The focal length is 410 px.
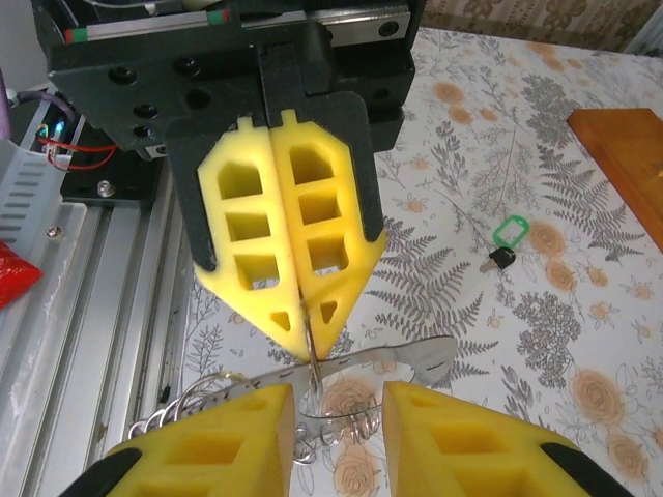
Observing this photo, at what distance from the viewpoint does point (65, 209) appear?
31.9cm

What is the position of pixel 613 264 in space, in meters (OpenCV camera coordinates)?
(0.268, 0.016, 0.384)

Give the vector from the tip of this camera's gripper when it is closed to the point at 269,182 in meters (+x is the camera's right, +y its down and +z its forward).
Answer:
(-0.018, -0.052, 0.009)

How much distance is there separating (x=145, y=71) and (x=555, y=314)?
35.2cm

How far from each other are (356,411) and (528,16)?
680 mm

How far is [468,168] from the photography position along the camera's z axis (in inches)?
16.65

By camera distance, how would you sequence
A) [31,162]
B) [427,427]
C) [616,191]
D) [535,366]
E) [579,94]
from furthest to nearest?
[579,94], [616,191], [31,162], [535,366], [427,427]

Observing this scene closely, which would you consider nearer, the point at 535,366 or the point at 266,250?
the point at 266,250

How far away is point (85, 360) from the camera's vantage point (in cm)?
26.3

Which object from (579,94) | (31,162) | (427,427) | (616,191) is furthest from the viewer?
(579,94)

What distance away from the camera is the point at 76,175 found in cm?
32.6

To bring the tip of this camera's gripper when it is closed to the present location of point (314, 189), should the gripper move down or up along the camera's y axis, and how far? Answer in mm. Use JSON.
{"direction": "up", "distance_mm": 51}

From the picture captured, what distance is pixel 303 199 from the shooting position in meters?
0.106

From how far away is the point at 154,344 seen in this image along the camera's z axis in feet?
0.913

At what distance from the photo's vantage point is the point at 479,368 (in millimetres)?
305

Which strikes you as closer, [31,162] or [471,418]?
[471,418]

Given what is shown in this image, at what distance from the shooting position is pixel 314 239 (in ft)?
0.351

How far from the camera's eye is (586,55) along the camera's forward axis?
601 mm

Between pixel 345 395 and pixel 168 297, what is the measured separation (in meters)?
0.146

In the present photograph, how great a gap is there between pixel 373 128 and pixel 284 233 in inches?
2.67

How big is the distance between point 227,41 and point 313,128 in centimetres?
3.0

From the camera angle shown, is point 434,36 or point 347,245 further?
point 434,36

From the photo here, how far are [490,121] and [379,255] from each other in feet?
1.401

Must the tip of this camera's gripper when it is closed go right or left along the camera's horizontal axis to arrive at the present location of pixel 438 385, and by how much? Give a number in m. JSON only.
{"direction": "right", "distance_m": 0.074}

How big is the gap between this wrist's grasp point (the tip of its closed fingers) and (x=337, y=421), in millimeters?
193

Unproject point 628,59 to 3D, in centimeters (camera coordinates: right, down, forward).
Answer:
(45.2, -29.0, 61.5)

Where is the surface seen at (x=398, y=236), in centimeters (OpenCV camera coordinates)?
(5.6, -1.0, 36.0)
